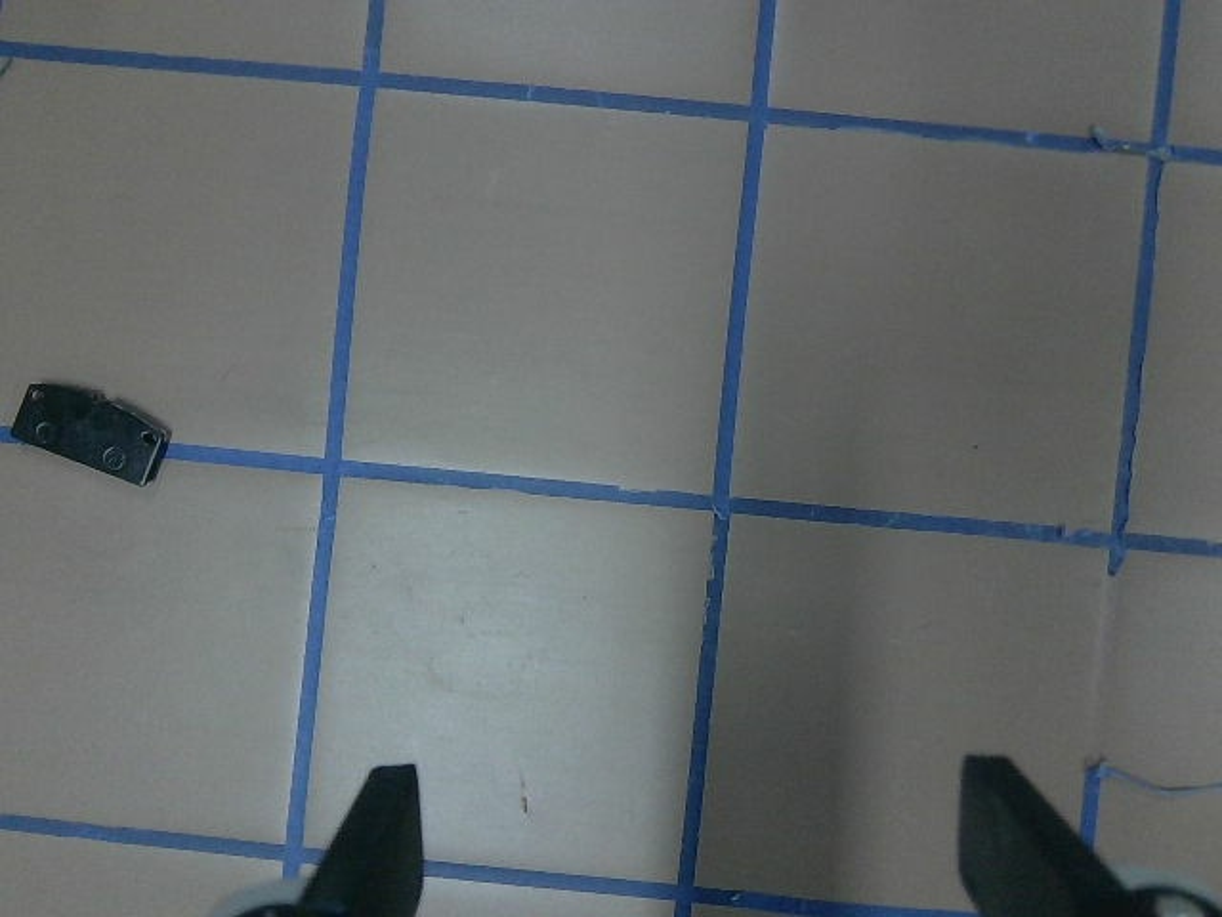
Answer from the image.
Input: What's the actual width across the black plate at pixel (88, 436)?
Output: Roughly 42 millimeters.
Input: Need depth of the black plate at pixel (88, 436) from the camera.
Output: Roughly 534 millimeters from the viewpoint.
Input: Roughly how long would you say the black plate at pixel (88, 436) is?
Output: About 92 millimeters.
